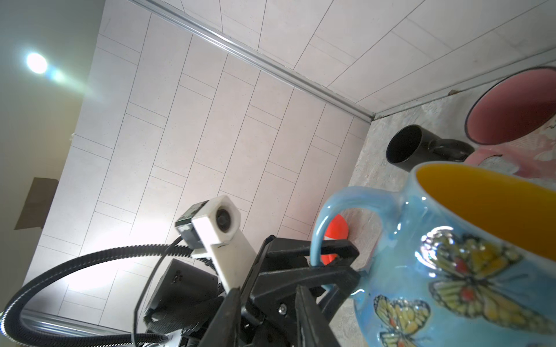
Q: If the camera focused exactly on the black mug at <421, 141>, would the blue mug at <458, 283> be blurred because it lies in front of the focus or behind the focus?
a) behind the focus
b) in front of the focus
A: b)
Q: In top-left-origin pixel coordinates, would checking whether the y of the black mug at <421, 141> is below the y of the blue mug at <458, 283> numerically return true?
a) yes
b) no
A: a)
Q: Which side of the image has the black mug at <421, 141> in it, left or right?
a) left
b) right
A: b)
Q: Reading the picture as a north-up map, is the black mug at <421, 141> further north than the blue mug at <458, 283>?
a) yes
b) no
A: a)
